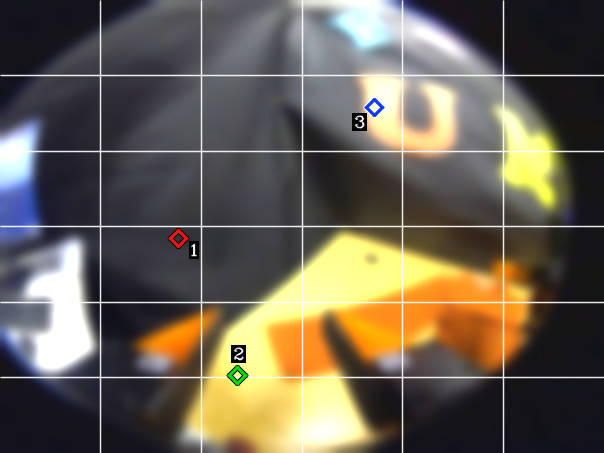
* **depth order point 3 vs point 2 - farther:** Point 3.
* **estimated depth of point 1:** 509 mm.
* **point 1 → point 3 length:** 713 mm.
